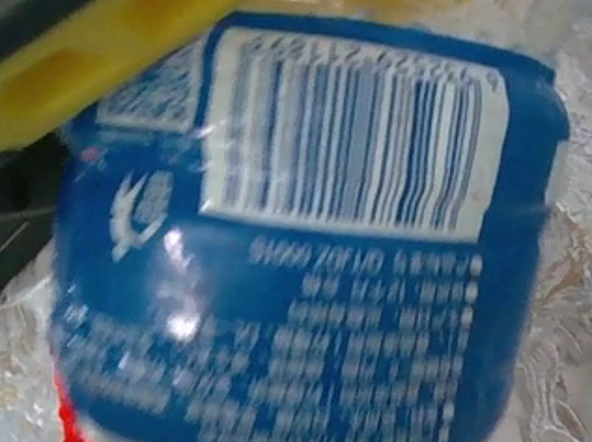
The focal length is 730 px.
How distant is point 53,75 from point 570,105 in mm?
275

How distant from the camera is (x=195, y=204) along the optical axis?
6.1 cm

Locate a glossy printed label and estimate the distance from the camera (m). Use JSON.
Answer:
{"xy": [309, 273], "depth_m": 0.060}

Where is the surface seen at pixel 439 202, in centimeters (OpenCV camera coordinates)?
(1.2, -0.2, 6.2)

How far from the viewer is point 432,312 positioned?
63 mm

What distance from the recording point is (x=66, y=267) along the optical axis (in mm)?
68

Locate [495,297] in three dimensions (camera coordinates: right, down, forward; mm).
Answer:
(19, 7, 66)

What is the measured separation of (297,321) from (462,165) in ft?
0.064

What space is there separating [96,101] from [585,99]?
0.880ft

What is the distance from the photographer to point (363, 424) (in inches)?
2.47

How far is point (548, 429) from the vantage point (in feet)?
0.828

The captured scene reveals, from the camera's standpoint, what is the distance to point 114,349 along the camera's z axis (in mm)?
64

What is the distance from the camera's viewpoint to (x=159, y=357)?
0.062 meters

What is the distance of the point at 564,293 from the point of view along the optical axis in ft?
0.877
